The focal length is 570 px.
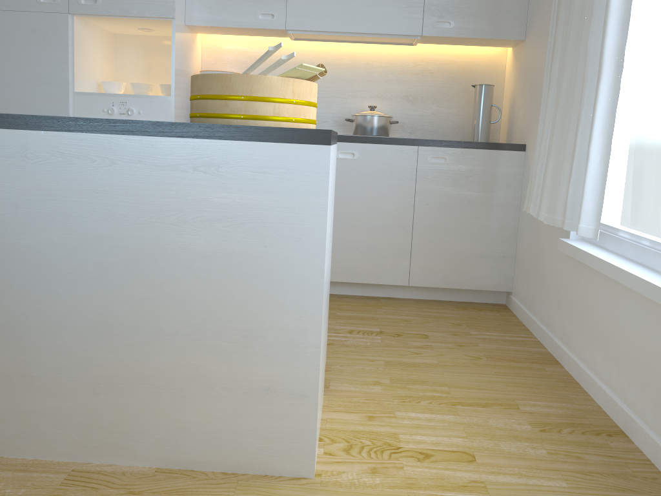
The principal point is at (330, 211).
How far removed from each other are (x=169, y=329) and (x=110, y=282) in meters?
0.20

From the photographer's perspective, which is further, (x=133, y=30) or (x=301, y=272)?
(x=133, y=30)

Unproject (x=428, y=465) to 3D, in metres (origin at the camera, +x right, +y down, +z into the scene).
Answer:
(0.29, 0.74, 1.66)

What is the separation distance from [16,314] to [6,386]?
0.21 m

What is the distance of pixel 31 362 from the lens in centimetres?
156

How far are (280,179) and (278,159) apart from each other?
0.05 meters

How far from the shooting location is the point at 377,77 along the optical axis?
3763mm

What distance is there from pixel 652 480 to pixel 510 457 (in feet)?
1.28

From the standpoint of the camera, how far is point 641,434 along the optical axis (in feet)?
5.94

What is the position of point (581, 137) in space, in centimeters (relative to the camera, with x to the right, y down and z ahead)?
(96, -28, 218)

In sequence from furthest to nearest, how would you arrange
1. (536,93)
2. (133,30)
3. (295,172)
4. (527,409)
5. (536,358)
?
(133,30), (536,93), (536,358), (527,409), (295,172)

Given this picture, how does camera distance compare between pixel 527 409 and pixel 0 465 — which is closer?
pixel 0 465

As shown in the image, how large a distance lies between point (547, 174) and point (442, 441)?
1.20m

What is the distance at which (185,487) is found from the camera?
1500mm

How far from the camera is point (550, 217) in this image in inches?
93.6

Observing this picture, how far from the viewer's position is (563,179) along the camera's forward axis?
2.28m

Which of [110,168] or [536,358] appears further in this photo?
[536,358]

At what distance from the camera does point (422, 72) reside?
3.75 meters

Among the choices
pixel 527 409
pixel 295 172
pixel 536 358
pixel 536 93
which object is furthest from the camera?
pixel 536 93

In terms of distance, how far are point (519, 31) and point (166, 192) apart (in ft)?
8.48

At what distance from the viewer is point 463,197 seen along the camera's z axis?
3253mm

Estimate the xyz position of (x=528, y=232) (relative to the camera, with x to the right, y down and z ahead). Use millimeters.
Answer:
(1066, 113, 3079)

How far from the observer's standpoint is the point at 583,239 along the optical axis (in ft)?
8.16
